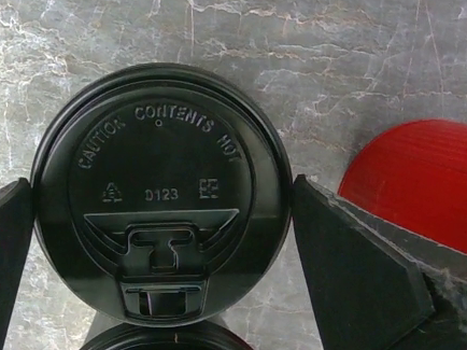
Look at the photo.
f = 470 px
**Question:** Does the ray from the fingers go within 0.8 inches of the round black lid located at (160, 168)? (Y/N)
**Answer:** Y

